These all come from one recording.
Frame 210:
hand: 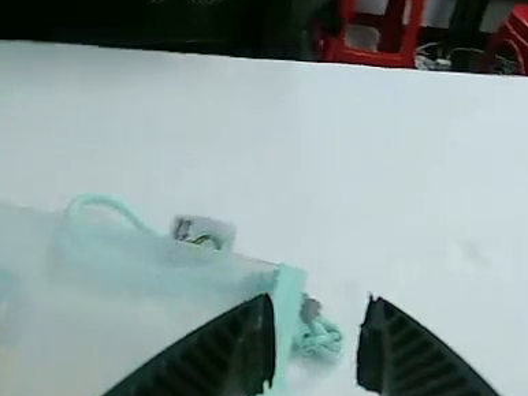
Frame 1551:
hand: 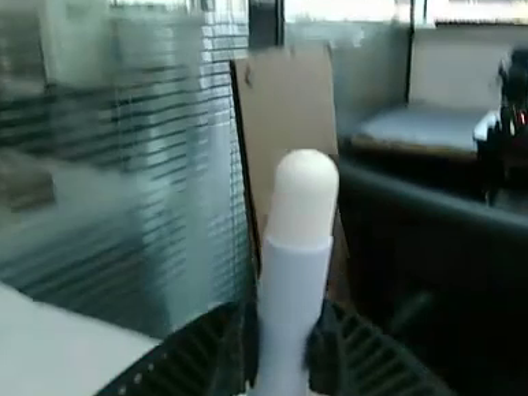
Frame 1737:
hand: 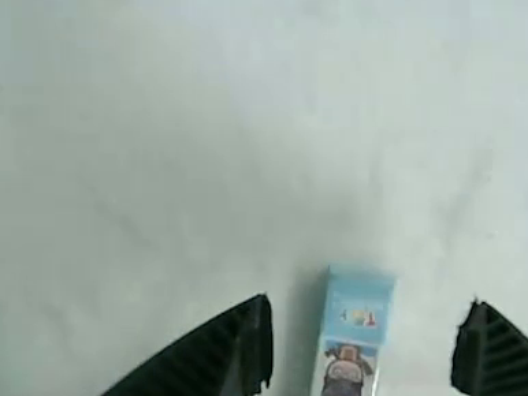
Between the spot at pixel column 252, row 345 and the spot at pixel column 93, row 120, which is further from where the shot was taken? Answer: spot at pixel column 93, row 120
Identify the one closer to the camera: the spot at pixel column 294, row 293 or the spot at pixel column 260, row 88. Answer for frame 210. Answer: spot at pixel column 294, row 293
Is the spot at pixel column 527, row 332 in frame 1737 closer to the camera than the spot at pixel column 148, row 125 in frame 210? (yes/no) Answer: Yes.
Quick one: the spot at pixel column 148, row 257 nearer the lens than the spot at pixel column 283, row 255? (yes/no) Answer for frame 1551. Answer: No.
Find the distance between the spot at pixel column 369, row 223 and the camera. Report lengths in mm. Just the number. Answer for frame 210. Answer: 327
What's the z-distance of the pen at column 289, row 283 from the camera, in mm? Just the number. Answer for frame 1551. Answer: 124
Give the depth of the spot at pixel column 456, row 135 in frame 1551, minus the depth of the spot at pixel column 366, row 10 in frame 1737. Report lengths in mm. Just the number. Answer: 1318
